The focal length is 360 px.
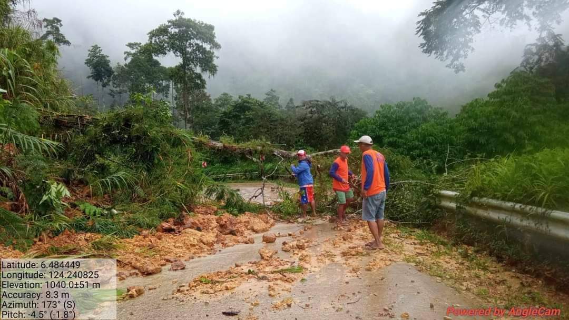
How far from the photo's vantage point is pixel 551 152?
14.1 ft

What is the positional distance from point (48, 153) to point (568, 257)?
25.6 ft

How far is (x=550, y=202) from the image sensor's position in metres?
3.63

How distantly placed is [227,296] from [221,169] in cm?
1863

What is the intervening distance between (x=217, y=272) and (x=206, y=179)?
4.49m

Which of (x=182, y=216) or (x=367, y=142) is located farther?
(x=182, y=216)

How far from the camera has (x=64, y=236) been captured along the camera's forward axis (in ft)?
16.6

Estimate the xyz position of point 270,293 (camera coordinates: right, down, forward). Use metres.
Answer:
(-0.13, 1.27, 3.42)

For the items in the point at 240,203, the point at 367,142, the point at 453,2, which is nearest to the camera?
the point at 367,142

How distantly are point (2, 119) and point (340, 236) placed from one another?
17.0 feet

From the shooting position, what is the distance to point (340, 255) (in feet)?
15.4

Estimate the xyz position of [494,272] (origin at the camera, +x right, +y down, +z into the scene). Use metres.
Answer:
(2.25, 1.20, 3.87)

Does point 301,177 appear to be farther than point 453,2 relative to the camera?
No

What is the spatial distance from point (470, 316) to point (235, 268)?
2479 mm

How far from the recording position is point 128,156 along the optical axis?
7742mm

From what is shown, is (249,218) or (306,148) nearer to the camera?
(249,218)

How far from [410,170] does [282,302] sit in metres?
4.79

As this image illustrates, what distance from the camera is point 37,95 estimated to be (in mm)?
7840

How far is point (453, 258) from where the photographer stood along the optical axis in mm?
4398

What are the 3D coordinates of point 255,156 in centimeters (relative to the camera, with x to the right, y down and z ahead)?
(-76, -10, 945)

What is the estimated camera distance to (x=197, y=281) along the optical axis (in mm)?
3846

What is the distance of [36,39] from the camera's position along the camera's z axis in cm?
891

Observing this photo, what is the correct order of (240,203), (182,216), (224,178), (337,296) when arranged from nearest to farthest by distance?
(337,296) → (182,216) → (240,203) → (224,178)
